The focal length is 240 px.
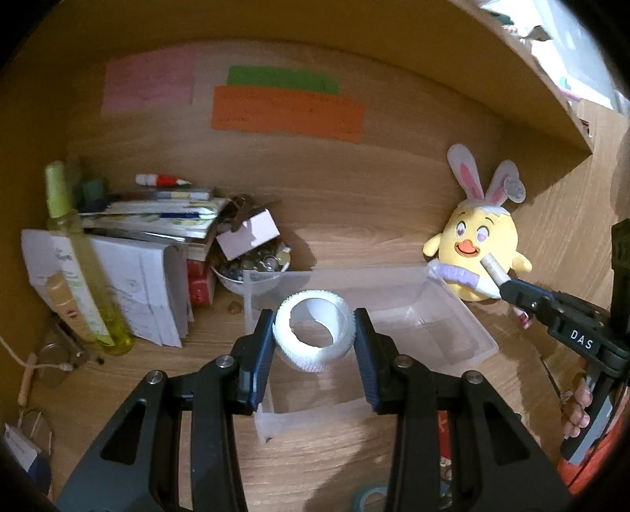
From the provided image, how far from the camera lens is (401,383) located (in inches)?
2.63

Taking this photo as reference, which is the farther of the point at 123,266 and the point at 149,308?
the point at 149,308

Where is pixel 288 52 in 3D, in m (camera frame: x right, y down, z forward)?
(-0.034, -0.261, 0.231)

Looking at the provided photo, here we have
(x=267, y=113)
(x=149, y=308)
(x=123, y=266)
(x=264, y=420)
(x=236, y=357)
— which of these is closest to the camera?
(x=236, y=357)

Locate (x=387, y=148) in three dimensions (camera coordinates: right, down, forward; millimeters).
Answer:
(112, -164, 337)

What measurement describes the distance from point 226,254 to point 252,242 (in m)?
0.04

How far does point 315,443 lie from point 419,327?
8.83 inches

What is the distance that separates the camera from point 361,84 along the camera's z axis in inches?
10.76

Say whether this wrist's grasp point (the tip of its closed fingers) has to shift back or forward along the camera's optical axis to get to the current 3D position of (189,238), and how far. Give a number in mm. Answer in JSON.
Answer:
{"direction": "forward", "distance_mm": 70}

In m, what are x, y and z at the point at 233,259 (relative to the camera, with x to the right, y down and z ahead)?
(-0.101, 0.006, 0.286)

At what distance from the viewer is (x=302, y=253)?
1.320 ft

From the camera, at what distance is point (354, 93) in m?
0.28

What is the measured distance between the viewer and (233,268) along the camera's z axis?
28.6 centimetres

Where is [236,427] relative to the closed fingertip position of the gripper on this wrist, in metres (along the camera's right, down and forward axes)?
(-0.073, 0.127, 0.045)

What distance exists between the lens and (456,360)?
258 mm

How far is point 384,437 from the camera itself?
18.2 cm

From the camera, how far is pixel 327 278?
0.925 feet

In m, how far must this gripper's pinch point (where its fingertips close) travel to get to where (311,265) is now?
0.29

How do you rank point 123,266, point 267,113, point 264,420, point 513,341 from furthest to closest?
1. point 513,341
2. point 267,113
3. point 123,266
4. point 264,420

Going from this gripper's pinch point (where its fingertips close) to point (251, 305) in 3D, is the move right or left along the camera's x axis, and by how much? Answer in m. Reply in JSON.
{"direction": "left", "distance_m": 0.059}

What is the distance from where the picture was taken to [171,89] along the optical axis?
21.8 cm

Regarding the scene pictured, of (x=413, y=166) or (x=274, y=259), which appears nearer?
(x=274, y=259)

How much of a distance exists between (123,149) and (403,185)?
0.45 meters

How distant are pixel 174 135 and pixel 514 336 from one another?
63.6 centimetres

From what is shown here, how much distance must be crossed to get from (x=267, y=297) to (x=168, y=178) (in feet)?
0.69

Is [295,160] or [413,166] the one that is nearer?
[295,160]
